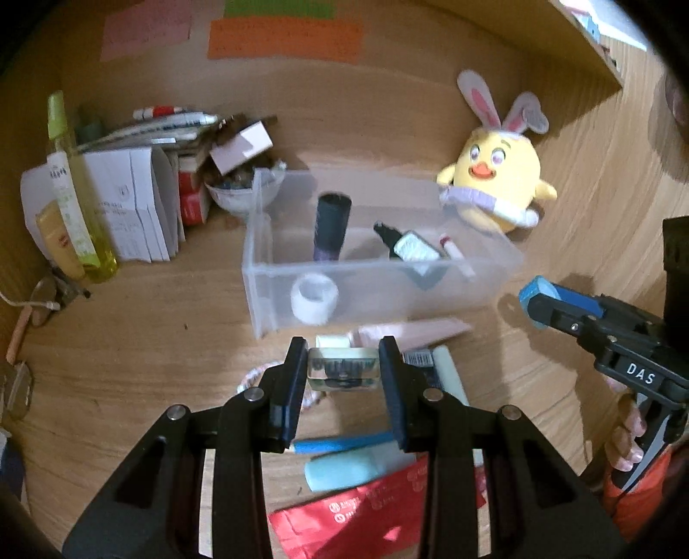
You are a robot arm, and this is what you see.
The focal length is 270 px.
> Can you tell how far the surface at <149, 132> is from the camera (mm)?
I'd estimate 186 millimetres.
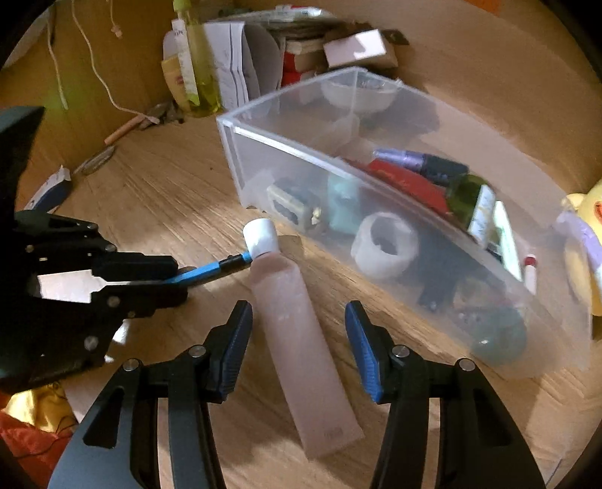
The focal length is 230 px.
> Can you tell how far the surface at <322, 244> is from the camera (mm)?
I'd estimate 151 millimetres.
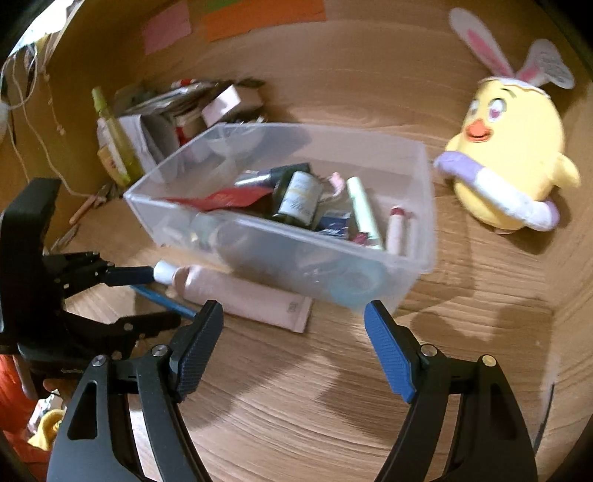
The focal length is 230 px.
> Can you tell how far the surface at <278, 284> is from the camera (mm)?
I'd estimate 182 millimetres.
